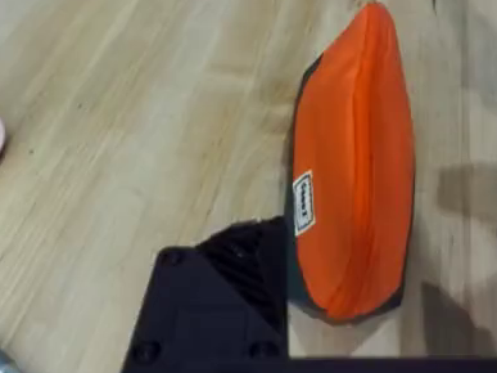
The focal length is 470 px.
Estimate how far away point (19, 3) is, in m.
0.449
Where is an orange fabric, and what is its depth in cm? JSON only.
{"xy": [353, 124], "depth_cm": 25.4}
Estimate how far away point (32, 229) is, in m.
0.318
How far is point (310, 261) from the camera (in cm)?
27.0
